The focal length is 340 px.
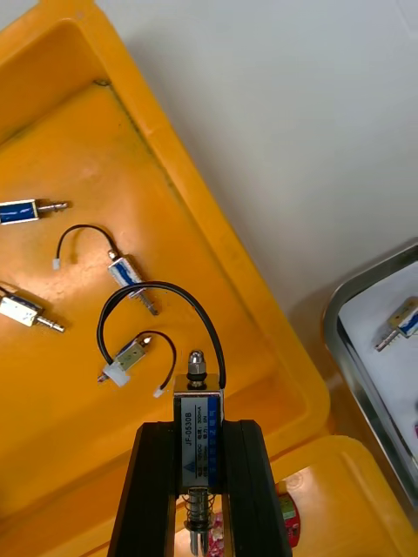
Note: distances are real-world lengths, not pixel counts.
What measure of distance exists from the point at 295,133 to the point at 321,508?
32.5 centimetres

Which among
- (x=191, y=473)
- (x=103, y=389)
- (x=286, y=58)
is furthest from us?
(x=103, y=389)

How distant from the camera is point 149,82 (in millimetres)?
257

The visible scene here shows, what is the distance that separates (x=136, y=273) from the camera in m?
0.262

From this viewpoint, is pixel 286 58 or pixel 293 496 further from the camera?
pixel 293 496

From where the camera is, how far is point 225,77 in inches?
10.08

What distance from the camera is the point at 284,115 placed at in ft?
0.849

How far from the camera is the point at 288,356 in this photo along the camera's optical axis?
21.5 cm

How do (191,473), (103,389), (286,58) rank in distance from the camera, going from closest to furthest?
1. (191,473)
2. (286,58)
3. (103,389)

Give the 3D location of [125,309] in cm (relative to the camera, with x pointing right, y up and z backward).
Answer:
(-6.1, -3.2, -28.0)

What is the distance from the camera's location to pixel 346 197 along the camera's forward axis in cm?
26.6

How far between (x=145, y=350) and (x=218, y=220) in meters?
0.138

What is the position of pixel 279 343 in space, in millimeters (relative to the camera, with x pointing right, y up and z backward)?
(49, -46, -214)

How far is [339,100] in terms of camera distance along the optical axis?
0.842 feet

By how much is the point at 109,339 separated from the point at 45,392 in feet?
0.245

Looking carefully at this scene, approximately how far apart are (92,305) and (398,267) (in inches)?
9.28

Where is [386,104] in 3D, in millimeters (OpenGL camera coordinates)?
(140, 126, -256)

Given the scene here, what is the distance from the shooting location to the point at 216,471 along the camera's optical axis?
3.91 inches

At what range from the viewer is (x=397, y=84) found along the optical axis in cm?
25.4

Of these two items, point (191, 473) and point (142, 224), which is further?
point (142, 224)

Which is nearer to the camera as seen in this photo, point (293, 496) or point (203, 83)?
point (203, 83)

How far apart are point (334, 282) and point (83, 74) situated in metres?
0.243

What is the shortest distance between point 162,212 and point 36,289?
121 millimetres
